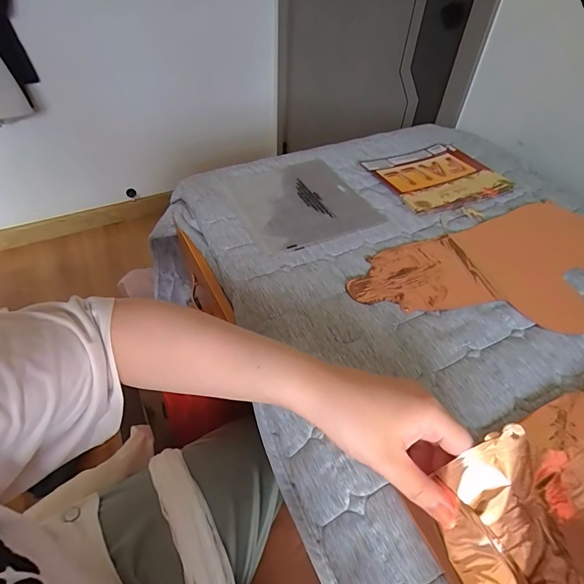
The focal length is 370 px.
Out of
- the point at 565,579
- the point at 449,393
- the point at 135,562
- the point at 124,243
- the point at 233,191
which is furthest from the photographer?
the point at 124,243

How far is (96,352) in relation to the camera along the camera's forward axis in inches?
12.58

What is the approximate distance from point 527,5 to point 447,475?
972mm

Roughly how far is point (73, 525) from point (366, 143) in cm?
75.4

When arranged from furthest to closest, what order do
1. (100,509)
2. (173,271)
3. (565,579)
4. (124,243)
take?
1. (124,243)
2. (173,271)
3. (100,509)
4. (565,579)

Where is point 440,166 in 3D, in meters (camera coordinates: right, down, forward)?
(0.270, -0.228, 0.664)

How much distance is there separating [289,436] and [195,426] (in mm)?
342

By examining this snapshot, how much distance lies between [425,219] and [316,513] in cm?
42.4

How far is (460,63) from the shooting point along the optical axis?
885mm

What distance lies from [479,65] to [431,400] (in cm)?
92.2

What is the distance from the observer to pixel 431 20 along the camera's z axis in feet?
3.01

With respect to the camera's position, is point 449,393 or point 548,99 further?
point 548,99

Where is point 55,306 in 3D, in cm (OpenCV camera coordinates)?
(-21.3, 1.3, 32.9)

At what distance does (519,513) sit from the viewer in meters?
0.24

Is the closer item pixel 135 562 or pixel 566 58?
pixel 135 562

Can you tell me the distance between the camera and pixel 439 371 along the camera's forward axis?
0.38 metres

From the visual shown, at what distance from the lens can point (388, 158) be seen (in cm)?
68.0

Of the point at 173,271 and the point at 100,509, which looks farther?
the point at 173,271

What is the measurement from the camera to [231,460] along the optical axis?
0.54m

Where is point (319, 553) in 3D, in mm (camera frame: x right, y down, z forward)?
(31, 295, 412)

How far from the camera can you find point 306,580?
1.630 ft

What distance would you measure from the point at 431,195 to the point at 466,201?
0.06m

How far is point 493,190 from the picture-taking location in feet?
2.00
